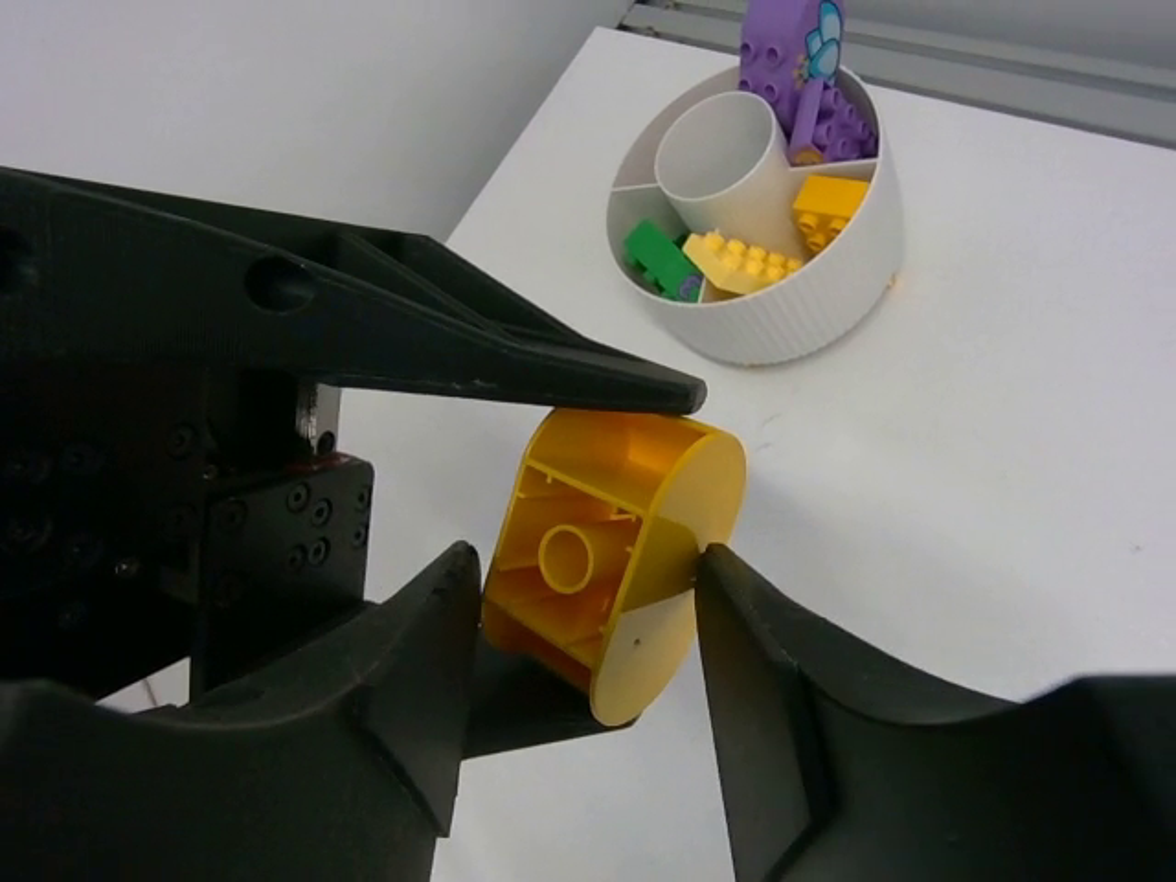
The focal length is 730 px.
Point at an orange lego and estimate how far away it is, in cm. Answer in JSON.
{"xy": [621, 495], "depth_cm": 13.4}
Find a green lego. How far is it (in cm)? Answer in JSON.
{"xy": [651, 248], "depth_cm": 38.5}
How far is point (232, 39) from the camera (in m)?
0.530
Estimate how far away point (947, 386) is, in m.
0.369
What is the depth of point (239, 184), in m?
0.582
